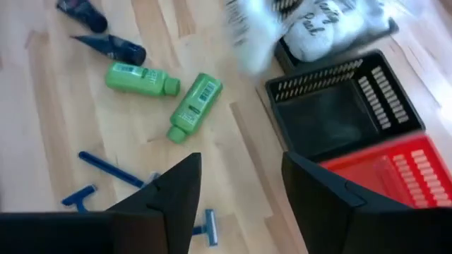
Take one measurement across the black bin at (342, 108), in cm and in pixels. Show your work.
Real size ≈ 15.5 cm
Edge pixels: (279, 126), (401, 86)
Size in the image = √((401 − 279)² + (126 − 86)²) = 128 px
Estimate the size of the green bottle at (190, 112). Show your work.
Real size ≈ 9.6 cm
Edge pixels: (173, 140), (213, 78)
Size in the image = √((213 − 173)² + (140 − 78)²) = 74 px
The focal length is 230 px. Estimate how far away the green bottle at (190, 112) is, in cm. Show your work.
Distance = focal length × real size / size in the image = 230 × 9.6 / 74 = 29.8 cm
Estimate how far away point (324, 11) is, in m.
0.29
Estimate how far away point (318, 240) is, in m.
0.08
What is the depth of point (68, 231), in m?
0.03
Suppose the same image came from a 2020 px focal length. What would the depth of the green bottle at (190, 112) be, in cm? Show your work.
Distance = focal length × real size / size in the image = 2020 × 9.6 / 74 = 262.1 cm
